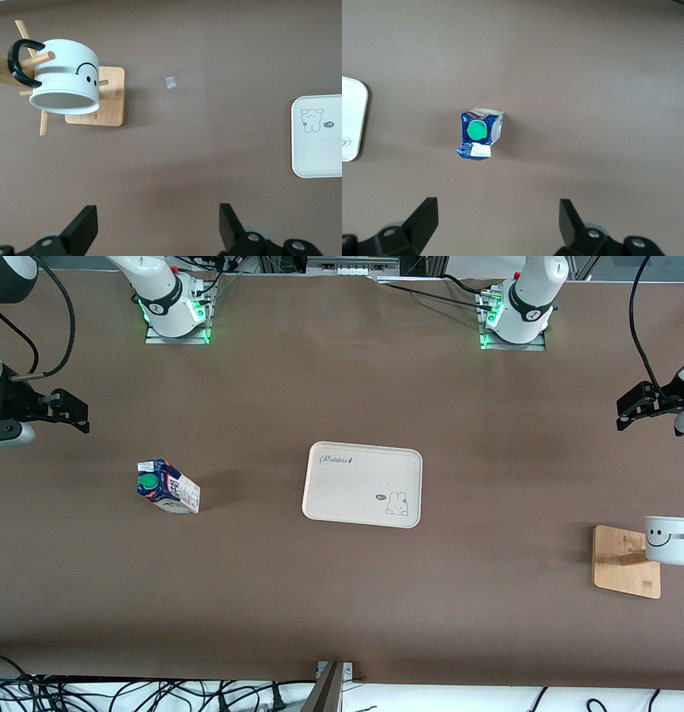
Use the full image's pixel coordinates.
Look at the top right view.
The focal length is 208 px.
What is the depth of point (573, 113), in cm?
54.1
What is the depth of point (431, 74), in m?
0.53
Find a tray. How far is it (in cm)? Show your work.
Location: (352, 120)
Opposite edges: (355, 79), (355, 158)
Size in pixels = 158 - 79 = 79 px
Real size ≈ 20.6 cm
Distance from the camera = focal length · real size / size in pixels = 208 · 20.6 / 79 = 54.2 cm
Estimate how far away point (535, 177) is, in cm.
56.6
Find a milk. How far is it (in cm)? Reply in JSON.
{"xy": [478, 135], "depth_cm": 35.3}
